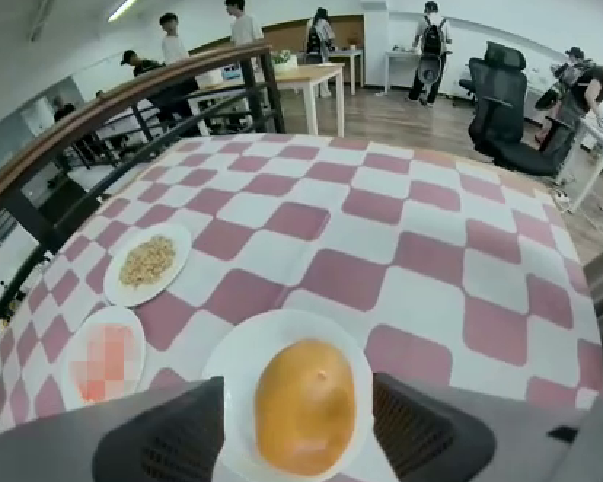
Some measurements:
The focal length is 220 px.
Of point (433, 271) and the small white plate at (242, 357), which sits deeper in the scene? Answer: point (433, 271)
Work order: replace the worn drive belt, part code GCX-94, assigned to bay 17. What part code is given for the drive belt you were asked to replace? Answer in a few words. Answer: GCX-94
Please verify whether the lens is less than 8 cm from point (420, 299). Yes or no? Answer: no
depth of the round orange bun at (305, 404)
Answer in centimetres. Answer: 10.9 cm
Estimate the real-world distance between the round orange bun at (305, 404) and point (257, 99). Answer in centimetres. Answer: 153.2 cm
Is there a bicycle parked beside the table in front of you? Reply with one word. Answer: No
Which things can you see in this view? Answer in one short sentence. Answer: I can see plates of food on a checkered tablecloth, a railing, an office chair, tables and several people.
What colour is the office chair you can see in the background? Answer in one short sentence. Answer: The office chair is black.
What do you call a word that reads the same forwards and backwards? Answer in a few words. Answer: A palindrome
